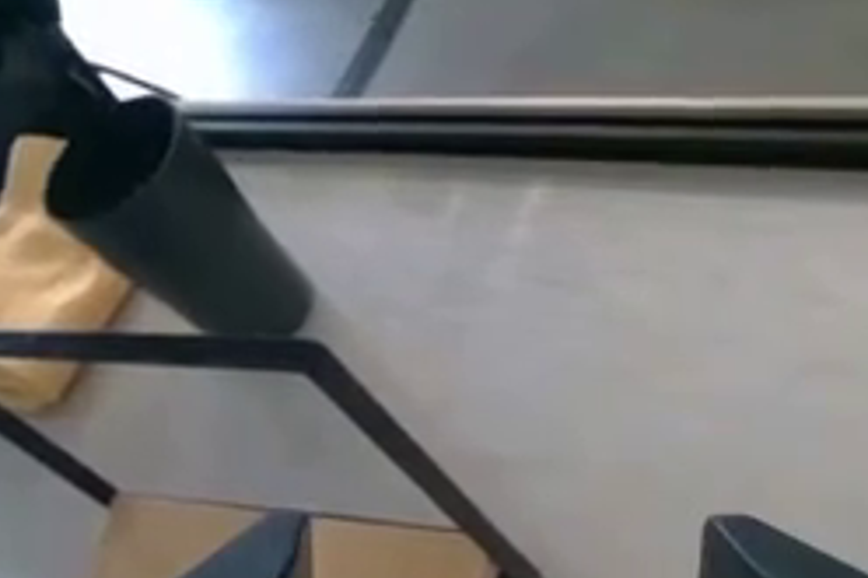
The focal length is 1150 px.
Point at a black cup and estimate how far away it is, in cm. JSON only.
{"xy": [141, 194], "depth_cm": 49.9}
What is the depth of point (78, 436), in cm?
63.2
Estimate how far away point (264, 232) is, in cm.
56.8
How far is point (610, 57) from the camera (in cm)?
195.1
